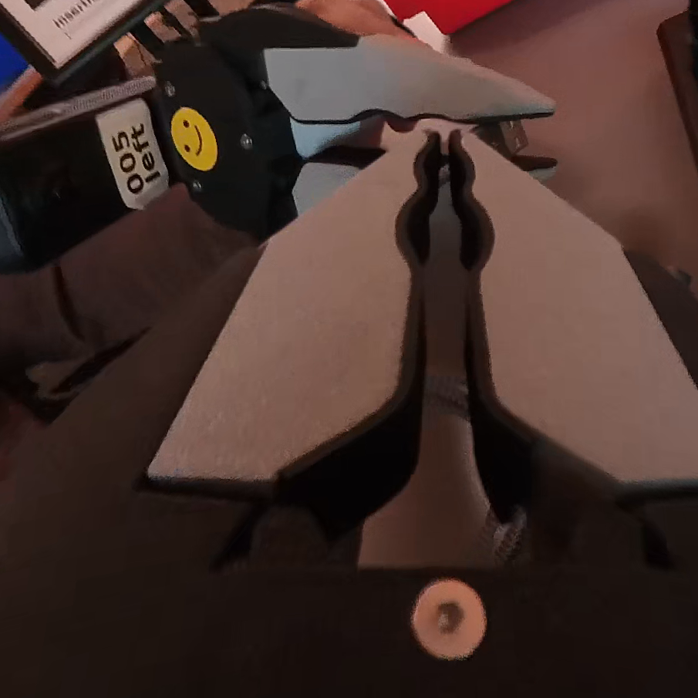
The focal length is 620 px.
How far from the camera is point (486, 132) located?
17.5 centimetres

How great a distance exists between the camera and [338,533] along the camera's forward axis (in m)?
0.082

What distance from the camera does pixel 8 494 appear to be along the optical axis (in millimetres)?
74

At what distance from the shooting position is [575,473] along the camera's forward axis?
2.68 inches

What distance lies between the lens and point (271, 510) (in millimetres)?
70

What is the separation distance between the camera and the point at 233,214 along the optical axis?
0.254 metres

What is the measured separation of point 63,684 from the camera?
0.190 ft

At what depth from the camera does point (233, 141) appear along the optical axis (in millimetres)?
229

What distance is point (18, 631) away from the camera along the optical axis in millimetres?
65
